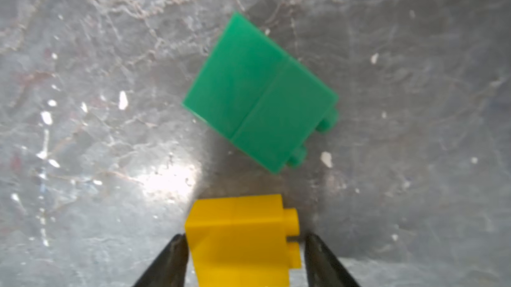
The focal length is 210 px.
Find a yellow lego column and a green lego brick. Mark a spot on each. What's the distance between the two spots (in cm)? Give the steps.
Yellow lego column: pixel (239, 229), depth ≈ 8.1 cm
Green lego brick: pixel (256, 95), depth ≈ 6.5 cm
Gap across the image ≈ 4.7 cm
Depth gap = 8.1 - 6.5 = 1.6 cm
Distance = sqrt(gap across the image^2 + depth gap^2) = sqrt(4.7^2 + 1.6^2) = 5.0 cm
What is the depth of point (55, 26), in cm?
7.9
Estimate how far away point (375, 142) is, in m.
0.08
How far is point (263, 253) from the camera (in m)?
0.08
